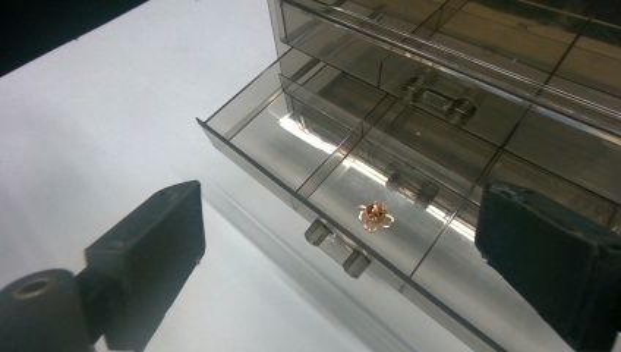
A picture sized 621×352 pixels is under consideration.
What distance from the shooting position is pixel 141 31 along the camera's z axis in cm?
36.4

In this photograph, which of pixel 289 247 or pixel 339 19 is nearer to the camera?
pixel 339 19

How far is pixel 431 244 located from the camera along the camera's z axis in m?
0.202

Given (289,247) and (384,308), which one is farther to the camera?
(289,247)

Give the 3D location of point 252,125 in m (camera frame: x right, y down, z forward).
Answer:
(-0.048, -0.042, 0.270)

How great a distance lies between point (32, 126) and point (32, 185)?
7.2cm

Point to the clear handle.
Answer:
(334, 247)

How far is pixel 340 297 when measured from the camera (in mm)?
189

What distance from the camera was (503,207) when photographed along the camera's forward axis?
0.084 metres

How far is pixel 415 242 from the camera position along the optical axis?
0.667 feet

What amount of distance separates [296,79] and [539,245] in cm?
19.3

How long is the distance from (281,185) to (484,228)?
3.90 inches

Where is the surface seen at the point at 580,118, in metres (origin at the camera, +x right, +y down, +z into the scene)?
(0.100, -0.021, 0.116)

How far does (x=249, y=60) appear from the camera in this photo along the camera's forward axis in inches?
12.51

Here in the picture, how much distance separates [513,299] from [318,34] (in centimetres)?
18.8

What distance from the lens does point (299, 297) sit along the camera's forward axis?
0.626 ft

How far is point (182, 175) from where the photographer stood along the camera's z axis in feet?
0.812
